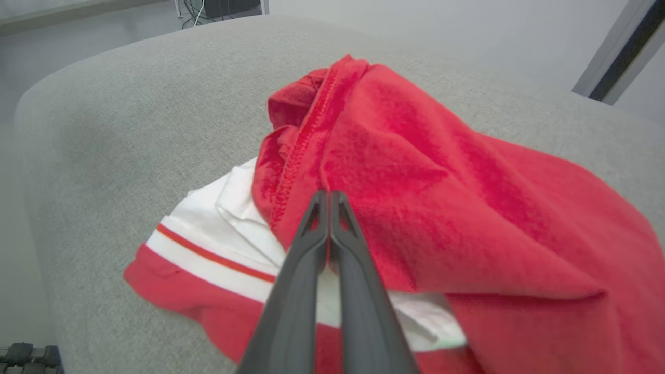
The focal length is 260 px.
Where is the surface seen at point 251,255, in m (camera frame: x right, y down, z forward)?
(-0.038, 0.035, 0.121)

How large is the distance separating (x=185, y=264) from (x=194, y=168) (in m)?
0.07

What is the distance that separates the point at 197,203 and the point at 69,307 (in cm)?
7.8

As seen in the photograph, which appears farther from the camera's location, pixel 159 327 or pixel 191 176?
pixel 191 176

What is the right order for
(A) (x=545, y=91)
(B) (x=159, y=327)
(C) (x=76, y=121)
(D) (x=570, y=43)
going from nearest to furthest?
(B) (x=159, y=327) < (C) (x=76, y=121) < (A) (x=545, y=91) < (D) (x=570, y=43)

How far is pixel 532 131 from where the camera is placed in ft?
0.65

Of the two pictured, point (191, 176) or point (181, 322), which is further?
point (191, 176)

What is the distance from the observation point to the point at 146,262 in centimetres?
12.0

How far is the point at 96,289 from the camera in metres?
0.12

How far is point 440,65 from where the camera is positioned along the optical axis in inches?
11.65

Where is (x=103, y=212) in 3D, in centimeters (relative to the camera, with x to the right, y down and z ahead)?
(-12.8, 1.6, 13.9)

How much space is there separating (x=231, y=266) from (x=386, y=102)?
108 millimetres

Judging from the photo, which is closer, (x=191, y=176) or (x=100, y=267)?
(x=100, y=267)

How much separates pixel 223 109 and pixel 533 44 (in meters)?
0.63

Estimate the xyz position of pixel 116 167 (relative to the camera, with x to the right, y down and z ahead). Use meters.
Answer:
(-0.142, -0.011, 0.164)

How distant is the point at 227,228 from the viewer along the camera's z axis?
5.01 inches

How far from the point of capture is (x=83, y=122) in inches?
7.70

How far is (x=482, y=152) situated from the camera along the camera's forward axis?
11.9 cm

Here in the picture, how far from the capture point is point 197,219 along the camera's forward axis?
0.13 metres

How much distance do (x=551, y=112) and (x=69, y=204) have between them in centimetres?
37.5

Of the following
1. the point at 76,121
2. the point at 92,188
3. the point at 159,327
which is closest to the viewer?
the point at 159,327

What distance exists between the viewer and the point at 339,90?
132 mm

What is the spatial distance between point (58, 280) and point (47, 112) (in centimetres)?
16.9
